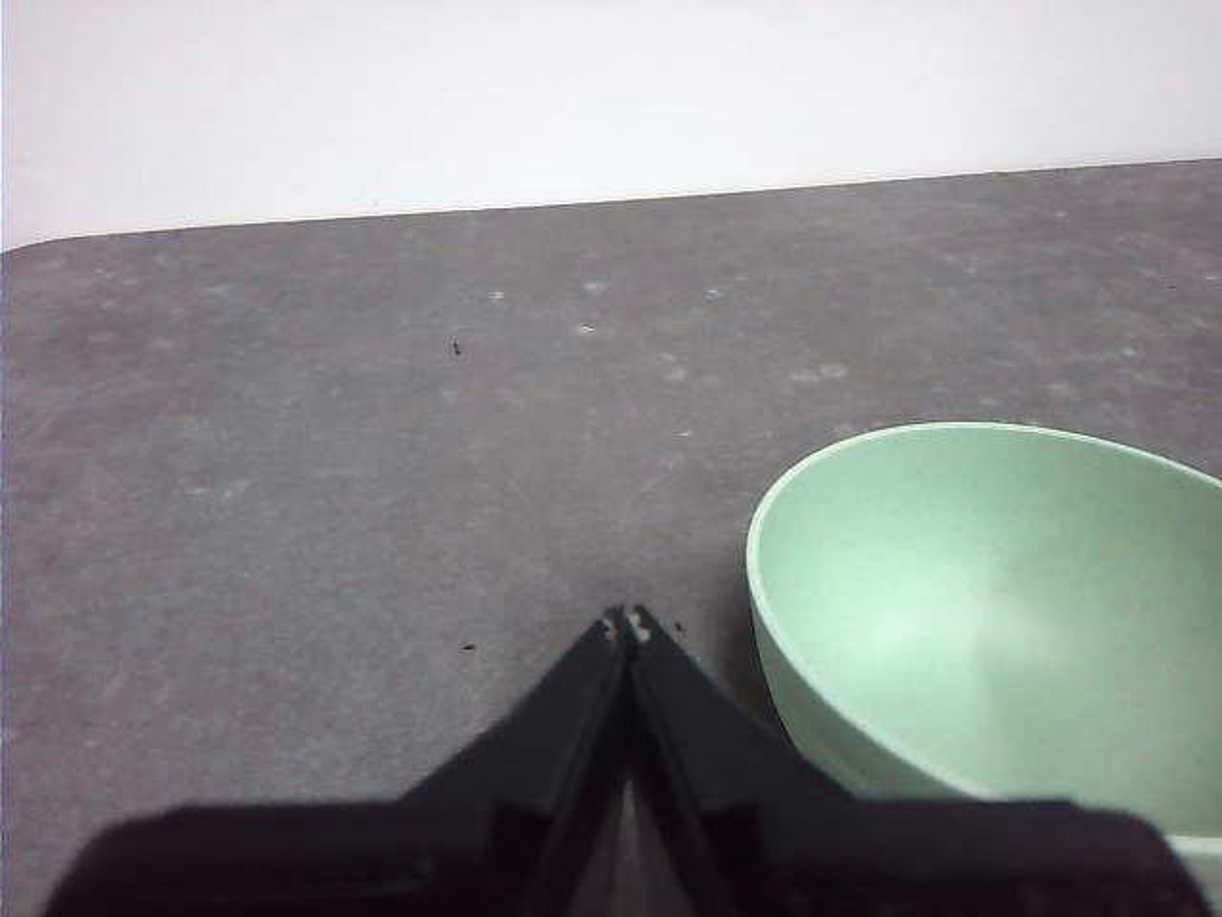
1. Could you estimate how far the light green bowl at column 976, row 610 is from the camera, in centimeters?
Around 28.8 cm.
